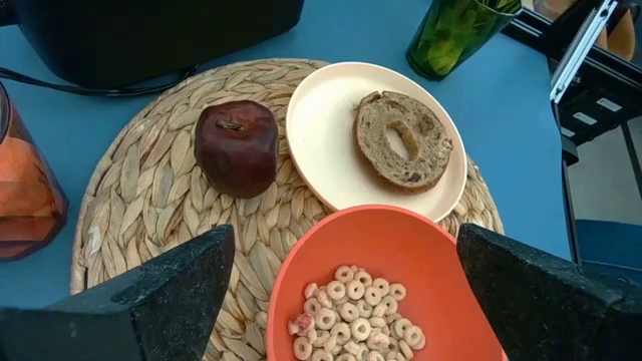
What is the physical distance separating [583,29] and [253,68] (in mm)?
492

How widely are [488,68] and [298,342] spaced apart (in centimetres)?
45.0

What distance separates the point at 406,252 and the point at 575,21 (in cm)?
50.7

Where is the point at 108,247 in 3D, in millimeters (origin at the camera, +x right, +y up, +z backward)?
(-147, -43, -219)

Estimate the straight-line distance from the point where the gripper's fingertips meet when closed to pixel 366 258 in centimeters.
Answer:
14.4

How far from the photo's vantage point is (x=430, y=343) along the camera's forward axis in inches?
9.26

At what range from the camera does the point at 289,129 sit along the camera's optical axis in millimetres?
280

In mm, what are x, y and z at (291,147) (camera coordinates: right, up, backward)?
(-27, 30, -272)

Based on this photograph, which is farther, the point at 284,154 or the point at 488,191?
the point at 488,191

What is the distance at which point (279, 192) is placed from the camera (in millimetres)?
276

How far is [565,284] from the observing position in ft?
0.219

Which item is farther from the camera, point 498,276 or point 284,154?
point 284,154

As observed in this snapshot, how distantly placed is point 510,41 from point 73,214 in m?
0.614

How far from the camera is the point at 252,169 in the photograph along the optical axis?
213 mm

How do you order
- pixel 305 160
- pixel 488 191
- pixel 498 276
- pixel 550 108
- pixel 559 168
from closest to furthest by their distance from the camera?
1. pixel 498 276
2. pixel 305 160
3. pixel 488 191
4. pixel 559 168
5. pixel 550 108

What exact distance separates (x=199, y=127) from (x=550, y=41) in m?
0.583

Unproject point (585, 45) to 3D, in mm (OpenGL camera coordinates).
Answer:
(386, 204, -475)

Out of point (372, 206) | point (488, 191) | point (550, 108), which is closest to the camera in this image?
point (372, 206)

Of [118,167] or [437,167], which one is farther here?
[437,167]

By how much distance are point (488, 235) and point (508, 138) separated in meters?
0.374

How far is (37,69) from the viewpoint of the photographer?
263 mm

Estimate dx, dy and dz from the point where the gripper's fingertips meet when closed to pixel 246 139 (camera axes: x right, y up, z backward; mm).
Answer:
(-59, 47, -97)

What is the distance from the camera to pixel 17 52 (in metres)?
0.265

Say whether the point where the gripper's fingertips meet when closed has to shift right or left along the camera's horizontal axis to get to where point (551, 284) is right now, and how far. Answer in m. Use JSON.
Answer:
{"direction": "right", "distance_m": 0.040}

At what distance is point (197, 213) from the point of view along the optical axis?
0.248 metres

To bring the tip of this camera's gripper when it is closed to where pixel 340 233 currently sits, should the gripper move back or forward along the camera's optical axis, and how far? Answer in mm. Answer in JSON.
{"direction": "forward", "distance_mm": 110}

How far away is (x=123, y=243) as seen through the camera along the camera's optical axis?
0.733 feet
